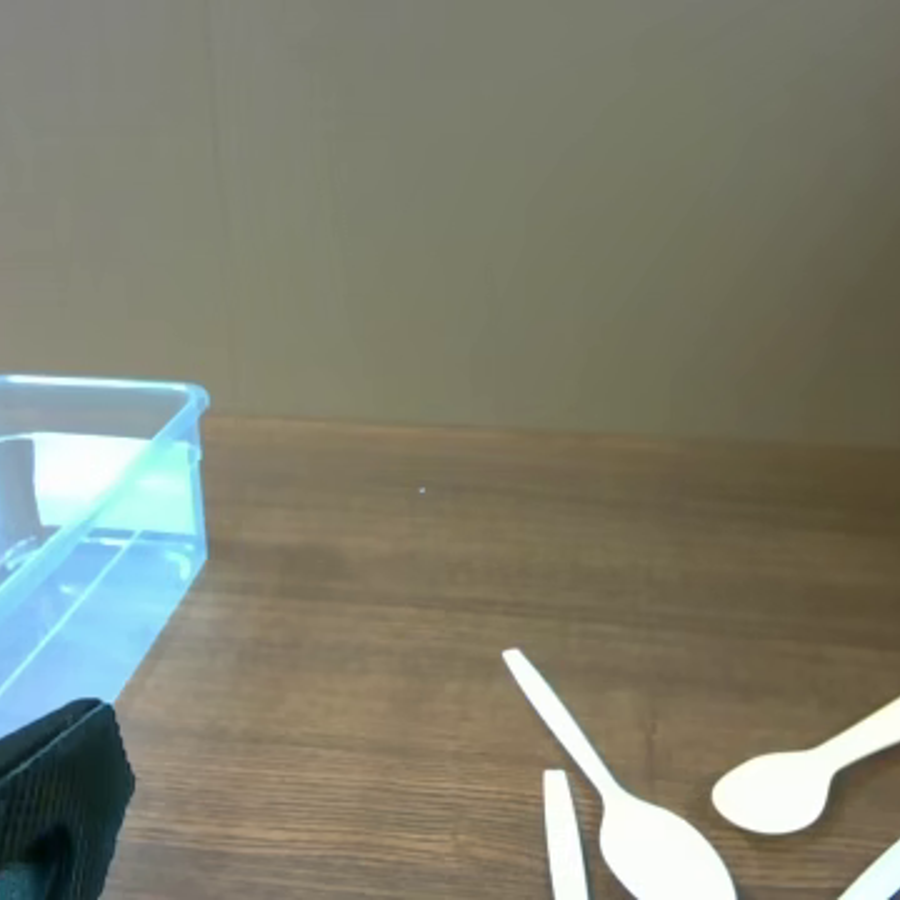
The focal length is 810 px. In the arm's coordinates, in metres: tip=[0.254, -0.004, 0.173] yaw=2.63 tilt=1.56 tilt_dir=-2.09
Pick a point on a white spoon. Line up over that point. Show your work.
White spoon: pixel (771, 791)
Going straight down, the gripper lands: below the picture
Offset right in the picture ≈ 0.111 m
Offset up in the picture ≈ 0.164 m
Picture right, in the arm's axes = (cos(yaw), sin(yaw)) = (cos(2.63), sin(2.63)) = (-0.872, 0.490)
Picture up, in the arm's axes = (-sin(yaw), cos(yaw)) = (-0.490, -0.872)
Move = offset right · picture right + offset up · picture up = 0.111 · (-0.872, 0.490) + 0.164 · (-0.490, -0.872) = (-0.177, -0.089) m
Goal = tip + move = (0.254, -0.004) + (-0.177, -0.089) = (0.077, -0.093) m
Distance to move = √((-0.177)² + (-0.089)²) = 0.198 m
Lined up to begin with (within 0.02 m)? 0.198 ≥ 0.02, so no
